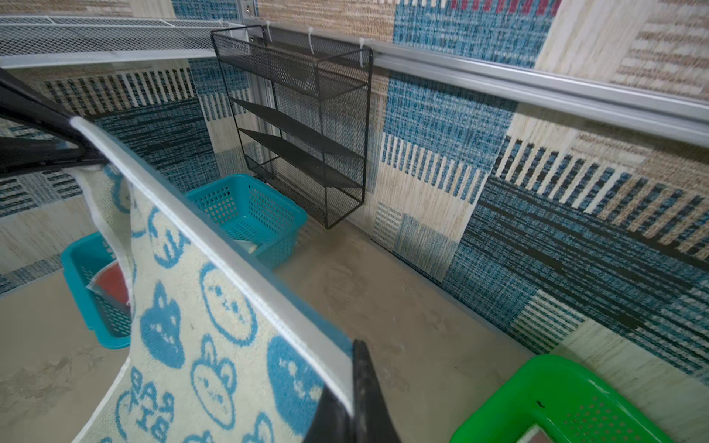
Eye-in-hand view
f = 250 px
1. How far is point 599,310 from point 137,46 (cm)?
Approximately 90.4 centimeters
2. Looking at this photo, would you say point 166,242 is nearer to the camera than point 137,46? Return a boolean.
True
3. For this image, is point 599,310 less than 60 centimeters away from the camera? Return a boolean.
True
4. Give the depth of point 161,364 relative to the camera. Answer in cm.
Approximately 18.3 centimeters
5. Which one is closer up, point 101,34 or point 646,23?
Point 646,23
